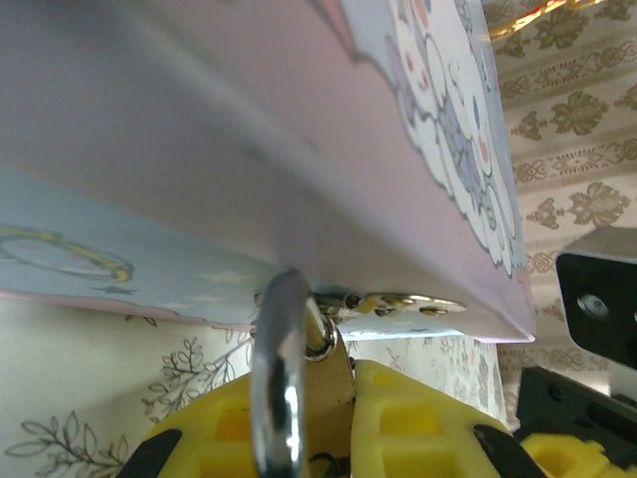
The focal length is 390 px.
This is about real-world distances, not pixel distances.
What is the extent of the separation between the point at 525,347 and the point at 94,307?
624mm

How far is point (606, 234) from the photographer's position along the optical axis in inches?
5.10

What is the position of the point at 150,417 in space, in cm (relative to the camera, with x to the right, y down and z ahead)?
(-4.0, 4.2, 9.0)

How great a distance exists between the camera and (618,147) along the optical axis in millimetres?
544

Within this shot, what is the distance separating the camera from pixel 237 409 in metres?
0.071

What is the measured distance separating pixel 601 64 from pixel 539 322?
1.280 feet

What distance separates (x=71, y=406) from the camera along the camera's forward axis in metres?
0.076

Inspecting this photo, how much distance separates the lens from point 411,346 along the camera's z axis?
0.249 meters

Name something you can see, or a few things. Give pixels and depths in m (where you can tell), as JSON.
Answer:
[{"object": "pale blue tin", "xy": [299, 149]}, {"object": "padlock", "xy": [330, 383], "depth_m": 0.075}]

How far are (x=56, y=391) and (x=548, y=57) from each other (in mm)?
737

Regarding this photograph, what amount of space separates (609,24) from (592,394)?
2.127 ft

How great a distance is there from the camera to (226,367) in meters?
0.112

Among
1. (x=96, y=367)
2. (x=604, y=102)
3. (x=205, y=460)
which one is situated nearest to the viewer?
(x=205, y=460)

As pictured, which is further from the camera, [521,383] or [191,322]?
[521,383]

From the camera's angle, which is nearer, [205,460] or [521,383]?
[205,460]

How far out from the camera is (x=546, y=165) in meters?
0.588

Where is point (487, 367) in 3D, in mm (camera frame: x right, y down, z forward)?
(199, 155, 464)

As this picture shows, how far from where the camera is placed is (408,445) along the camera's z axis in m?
0.059
